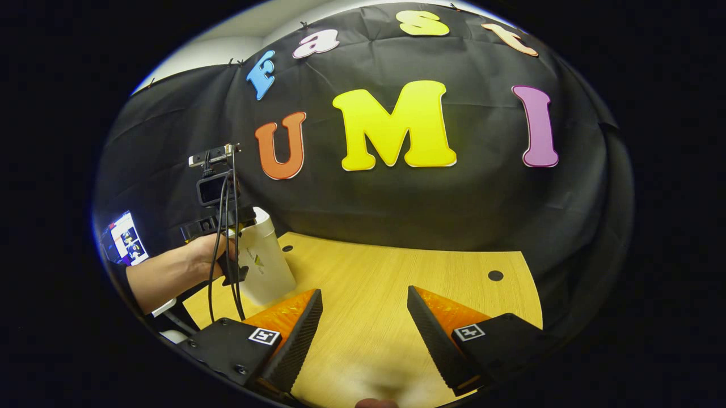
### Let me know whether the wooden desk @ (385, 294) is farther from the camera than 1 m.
no

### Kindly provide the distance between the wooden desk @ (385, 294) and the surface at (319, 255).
I get 0.326 m.

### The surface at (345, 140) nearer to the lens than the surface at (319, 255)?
yes

